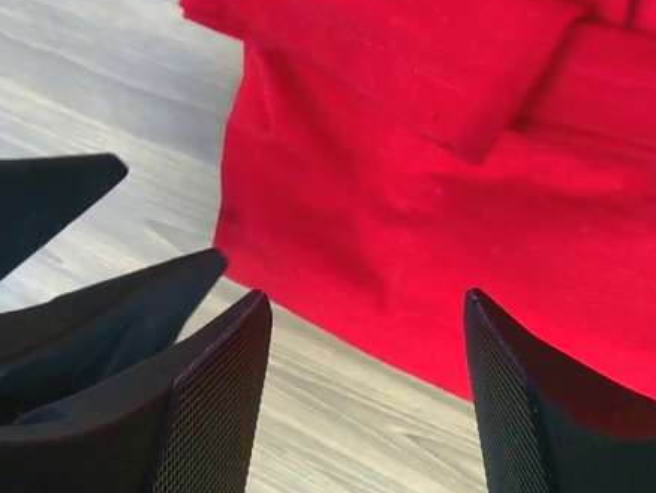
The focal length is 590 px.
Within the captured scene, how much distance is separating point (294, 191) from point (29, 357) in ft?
0.350

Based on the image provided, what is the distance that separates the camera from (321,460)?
365 millimetres

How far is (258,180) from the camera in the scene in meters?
0.235

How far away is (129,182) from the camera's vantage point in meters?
0.316

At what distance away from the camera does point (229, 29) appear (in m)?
0.199

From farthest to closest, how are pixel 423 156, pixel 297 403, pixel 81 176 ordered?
pixel 297 403 → pixel 81 176 → pixel 423 156

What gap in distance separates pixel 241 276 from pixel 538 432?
19.9cm

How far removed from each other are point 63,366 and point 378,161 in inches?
4.62

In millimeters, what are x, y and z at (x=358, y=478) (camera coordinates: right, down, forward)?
(19, 138, 354)

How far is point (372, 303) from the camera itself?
234mm

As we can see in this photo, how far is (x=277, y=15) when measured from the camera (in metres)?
0.186

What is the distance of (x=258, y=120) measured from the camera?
22.2cm

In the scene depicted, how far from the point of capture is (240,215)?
246mm

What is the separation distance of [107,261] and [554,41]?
0.301m

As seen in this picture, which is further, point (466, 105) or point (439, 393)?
point (439, 393)

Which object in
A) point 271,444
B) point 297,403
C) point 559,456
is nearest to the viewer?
point 559,456

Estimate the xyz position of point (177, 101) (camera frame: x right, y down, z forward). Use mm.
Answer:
(-66, -65, 266)

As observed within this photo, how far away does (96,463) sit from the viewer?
0.213 feet

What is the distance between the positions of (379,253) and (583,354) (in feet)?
0.269

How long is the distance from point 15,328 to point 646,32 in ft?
0.601

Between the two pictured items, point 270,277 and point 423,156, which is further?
point 270,277

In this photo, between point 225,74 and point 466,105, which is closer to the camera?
point 466,105

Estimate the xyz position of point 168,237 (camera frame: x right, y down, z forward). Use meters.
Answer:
(-0.084, -0.005, 0.324)
